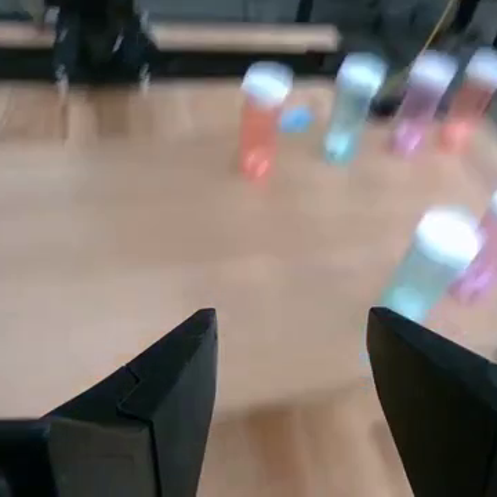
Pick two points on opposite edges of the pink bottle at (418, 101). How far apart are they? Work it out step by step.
Actual span ≈ 2.2 cm
Opposite edges: (405, 96), (435, 109)
Span in the image = sqrt((435 - 405)^2 + (109 - 96)^2) = 33 px
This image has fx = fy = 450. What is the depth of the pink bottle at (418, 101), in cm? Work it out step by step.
Distance = focal length * actual span / span in the image = 450 * 2.2 / 33 = 30.0 cm
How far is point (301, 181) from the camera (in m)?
0.295
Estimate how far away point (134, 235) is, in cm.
24.5
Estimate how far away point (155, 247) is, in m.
0.241
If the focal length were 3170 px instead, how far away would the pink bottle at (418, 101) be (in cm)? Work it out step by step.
Distance = focal length * actual span / span in the image = 3170 * 2.2 / 33 = 211.3 cm
